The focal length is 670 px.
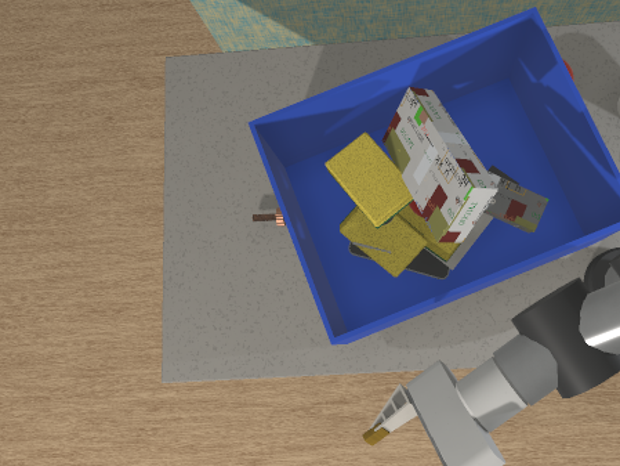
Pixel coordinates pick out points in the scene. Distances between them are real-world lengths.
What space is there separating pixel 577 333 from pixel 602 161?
0.973ft

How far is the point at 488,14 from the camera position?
1.396 m

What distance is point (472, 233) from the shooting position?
0.993 metres

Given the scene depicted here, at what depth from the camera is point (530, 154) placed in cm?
101.3

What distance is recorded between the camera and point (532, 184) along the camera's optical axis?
100.5 centimetres

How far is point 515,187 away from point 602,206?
12.2 cm

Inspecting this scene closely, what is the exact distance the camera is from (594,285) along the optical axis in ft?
3.078

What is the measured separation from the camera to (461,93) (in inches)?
40.50

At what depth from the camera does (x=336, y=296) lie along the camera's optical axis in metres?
1.023

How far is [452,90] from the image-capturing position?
3.280 ft

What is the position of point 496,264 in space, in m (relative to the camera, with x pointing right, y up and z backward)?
(0.283, -0.048, -0.995)

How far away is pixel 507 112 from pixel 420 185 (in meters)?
0.313

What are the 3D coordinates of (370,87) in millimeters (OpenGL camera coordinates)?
(81, 193, -874)

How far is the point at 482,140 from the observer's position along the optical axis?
3.370 ft

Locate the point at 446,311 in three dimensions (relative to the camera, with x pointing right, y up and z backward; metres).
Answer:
(0.207, -0.119, -0.998)

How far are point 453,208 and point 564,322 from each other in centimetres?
19.7
